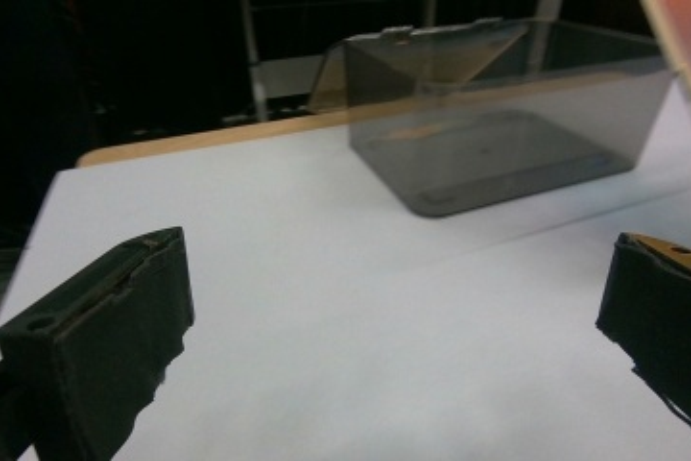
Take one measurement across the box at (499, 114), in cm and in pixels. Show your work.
True span ~ 25.5 cm
Edges: (350, 128), (662, 99)
Span in pixels = sqrt((662 - 350)**2 + (128 - 99)**2) = 313 px
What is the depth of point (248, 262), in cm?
27.4
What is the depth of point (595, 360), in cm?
20.7
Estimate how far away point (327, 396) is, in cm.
19.3
